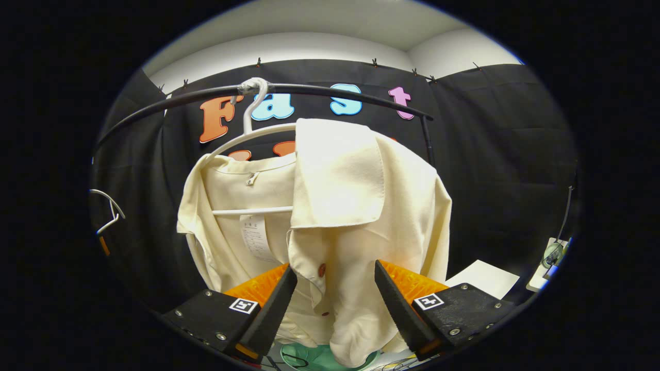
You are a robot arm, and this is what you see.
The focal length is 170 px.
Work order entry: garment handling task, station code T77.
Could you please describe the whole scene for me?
A cream-colored garment hangs on a white hanger from a dark rail, with two black and orange gripper fingers reaching toward it from below. Behind it are black curtains decorated with colorful cut-out letters, and a pale wall and ceiling show above them. Some green material lies at the bottom of the view.
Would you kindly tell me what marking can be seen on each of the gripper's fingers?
Each finger carries a square black-and-white marker.
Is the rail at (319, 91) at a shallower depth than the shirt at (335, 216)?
No.
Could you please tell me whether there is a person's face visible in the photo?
No, there is no person's face visible in the photo.
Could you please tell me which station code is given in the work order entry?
The station code given is T77.
